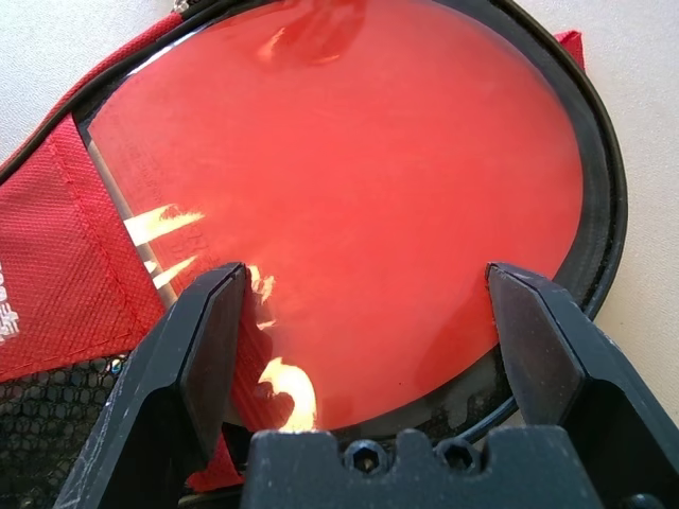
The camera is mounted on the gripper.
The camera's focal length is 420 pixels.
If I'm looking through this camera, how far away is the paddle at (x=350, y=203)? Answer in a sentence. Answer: In this image, the depth of the paddle at (x=350, y=203) is roughly 0.137 m.
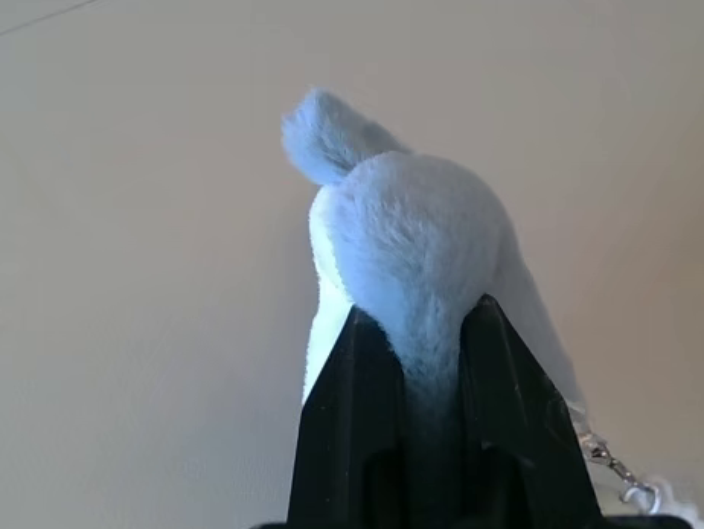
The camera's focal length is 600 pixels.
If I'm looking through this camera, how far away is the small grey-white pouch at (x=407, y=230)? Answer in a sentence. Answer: In this image, the depth of the small grey-white pouch at (x=407, y=230) is roughly 0.104 m.
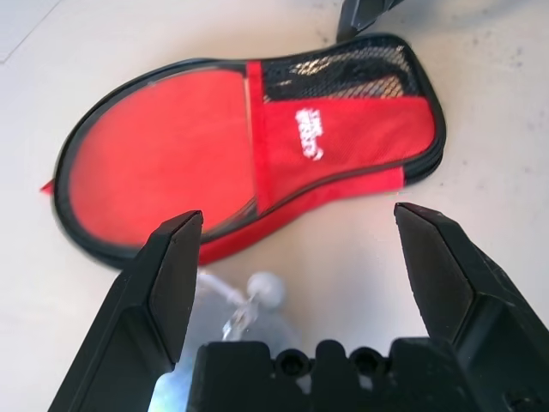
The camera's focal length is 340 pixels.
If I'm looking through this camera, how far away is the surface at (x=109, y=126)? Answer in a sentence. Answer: In this image, the depth of the surface at (x=109, y=126) is roughly 0.283 m.
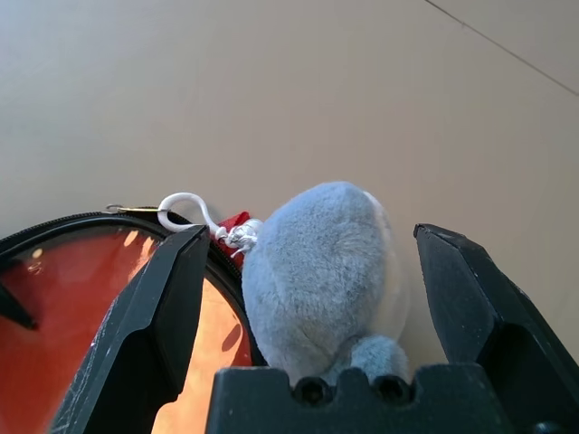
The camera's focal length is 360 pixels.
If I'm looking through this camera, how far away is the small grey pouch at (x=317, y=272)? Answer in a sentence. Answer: In this image, the depth of the small grey pouch at (x=317, y=272) is roughly 0.124 m.
